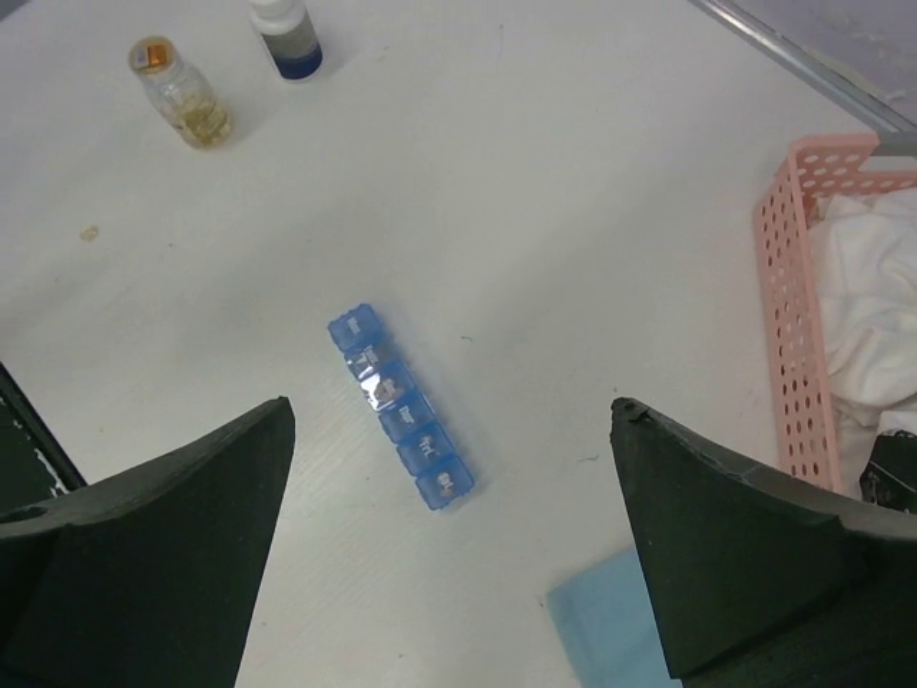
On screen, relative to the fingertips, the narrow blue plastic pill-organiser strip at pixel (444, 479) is lower.
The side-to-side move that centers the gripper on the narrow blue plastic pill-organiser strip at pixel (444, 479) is 0.008 m to the left.
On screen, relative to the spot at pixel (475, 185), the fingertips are lower.
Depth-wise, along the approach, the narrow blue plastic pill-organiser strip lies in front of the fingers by 0.101 m.
